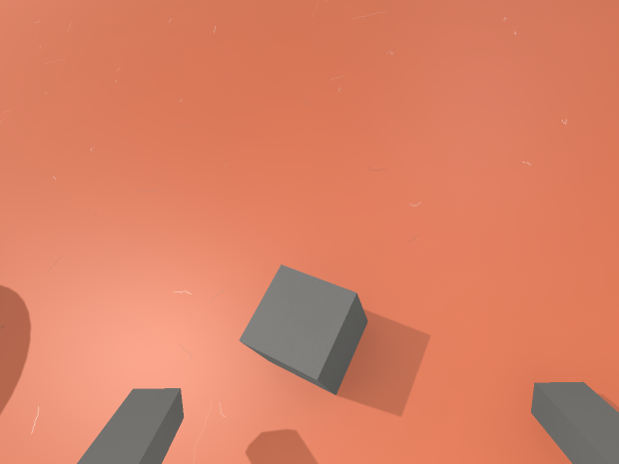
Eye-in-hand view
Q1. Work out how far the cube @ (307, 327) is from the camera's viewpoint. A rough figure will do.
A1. 4 inches

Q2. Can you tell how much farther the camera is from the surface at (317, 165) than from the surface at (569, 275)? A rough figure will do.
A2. 2 inches

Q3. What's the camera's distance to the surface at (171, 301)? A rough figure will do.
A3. 6 inches

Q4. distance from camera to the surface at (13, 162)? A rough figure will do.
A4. 10 inches

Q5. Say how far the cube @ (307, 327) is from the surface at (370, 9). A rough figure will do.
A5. 8 inches

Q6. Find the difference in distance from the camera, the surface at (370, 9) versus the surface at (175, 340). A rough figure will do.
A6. 3 inches

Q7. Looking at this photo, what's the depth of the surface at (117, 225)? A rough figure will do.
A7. 7 inches

